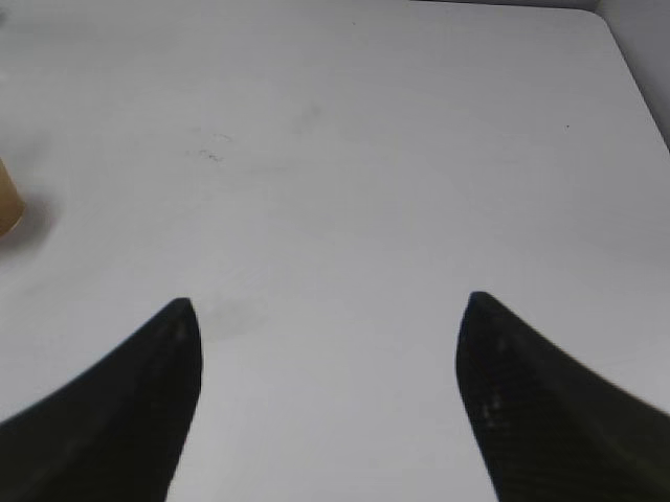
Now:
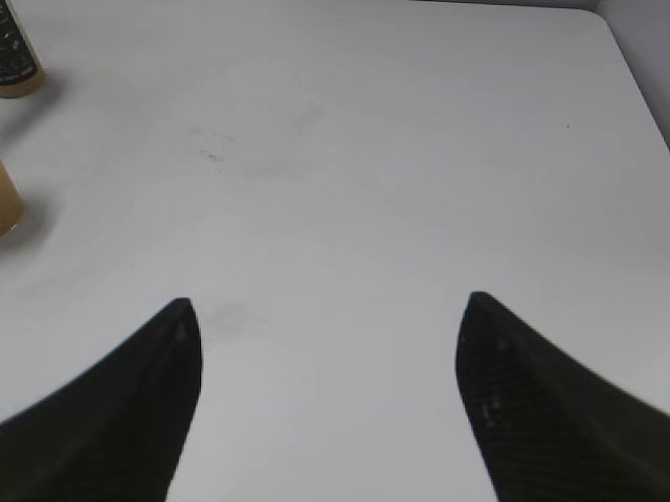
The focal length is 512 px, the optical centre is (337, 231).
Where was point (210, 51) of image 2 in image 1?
[208, 46]
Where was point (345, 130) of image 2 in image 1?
[343, 125]
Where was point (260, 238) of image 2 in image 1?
[256, 233]
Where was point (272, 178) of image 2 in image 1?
[269, 172]
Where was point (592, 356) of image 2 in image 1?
[589, 351]
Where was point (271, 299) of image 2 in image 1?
[267, 293]
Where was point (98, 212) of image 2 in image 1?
[93, 206]
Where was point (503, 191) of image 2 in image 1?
[501, 187]
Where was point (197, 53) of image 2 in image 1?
[194, 48]
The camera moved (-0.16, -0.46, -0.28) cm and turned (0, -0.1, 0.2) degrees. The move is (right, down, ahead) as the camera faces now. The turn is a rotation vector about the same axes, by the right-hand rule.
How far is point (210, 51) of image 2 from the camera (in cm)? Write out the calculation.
In image 1: (208, 46)
Lens distortion: small
With the camera's turn undone = (208, 46) rotated by (0, 0.1, -0.2) degrees = (208, 47)
Parallax in y = 47 - 51 = -4 px, too small to triangulate
Depth by eye: about 55.5 cm
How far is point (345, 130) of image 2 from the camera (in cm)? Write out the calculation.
In image 1: (343, 125)
Lens distortion: small
With the camera's turn undone = (343, 125) rotated by (0, 0.1, -0.2) degrees = (344, 125)
Parallax in y = 125 - 130 = -5 px, too small to triangulate
Depth by eye: about 48.1 cm
